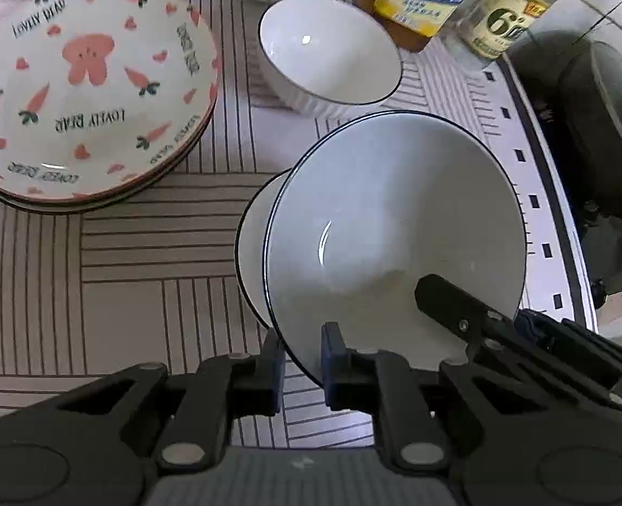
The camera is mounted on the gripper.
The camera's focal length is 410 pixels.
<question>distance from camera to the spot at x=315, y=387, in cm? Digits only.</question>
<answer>27.2</answer>
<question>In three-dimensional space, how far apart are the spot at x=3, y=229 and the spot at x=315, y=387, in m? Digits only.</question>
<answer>0.246</answer>
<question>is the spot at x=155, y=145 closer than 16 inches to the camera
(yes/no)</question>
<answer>Yes.</answer>
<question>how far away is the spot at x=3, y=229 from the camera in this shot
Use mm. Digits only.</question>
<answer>225</answer>
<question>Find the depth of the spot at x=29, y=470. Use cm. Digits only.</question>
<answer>4.9</answer>
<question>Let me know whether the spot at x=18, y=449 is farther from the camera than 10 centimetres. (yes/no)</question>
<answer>No.</answer>
